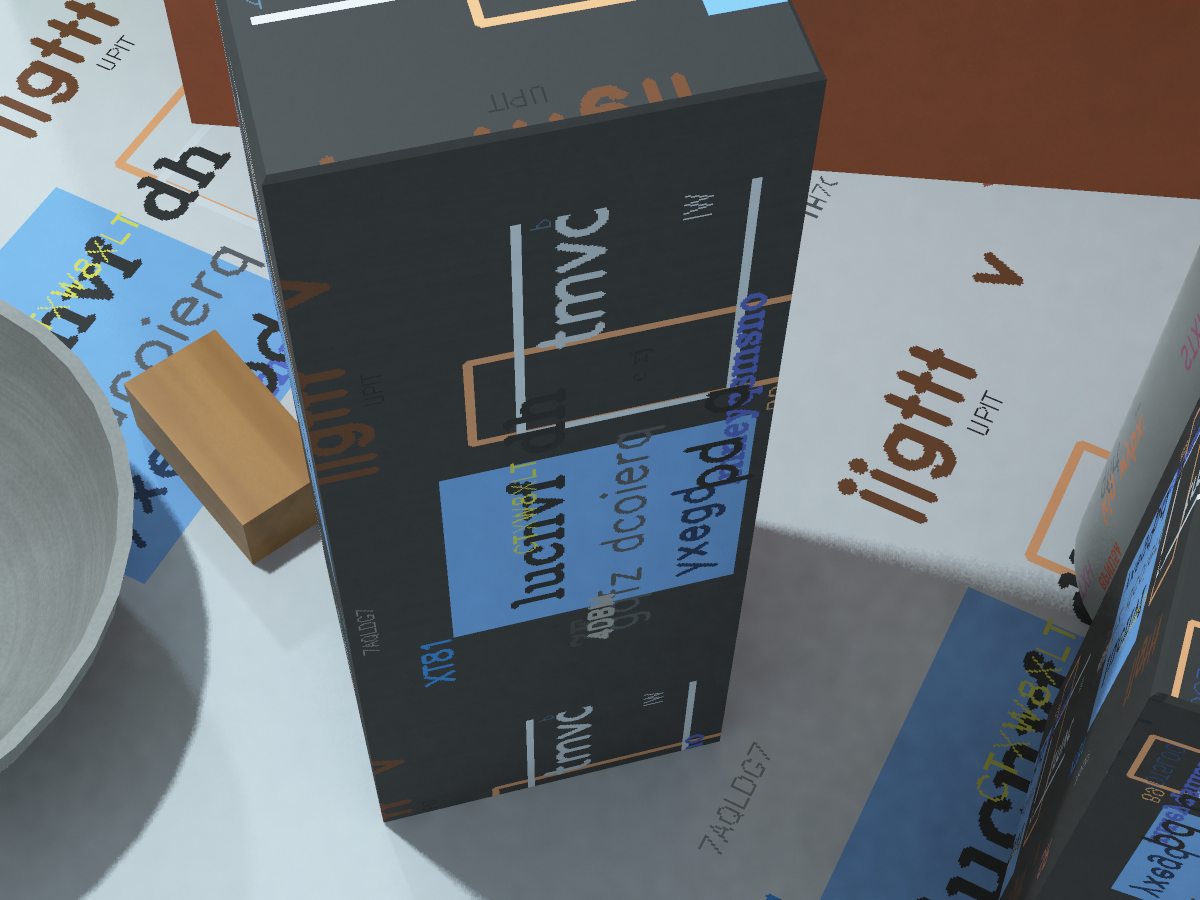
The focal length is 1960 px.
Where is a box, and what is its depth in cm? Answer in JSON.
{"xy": [530, 354], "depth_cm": 27.1}
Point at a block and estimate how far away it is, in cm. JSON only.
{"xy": [227, 443], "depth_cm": 41.8}
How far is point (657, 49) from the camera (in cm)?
24.1
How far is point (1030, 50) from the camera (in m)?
0.45
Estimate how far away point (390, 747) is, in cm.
36.1
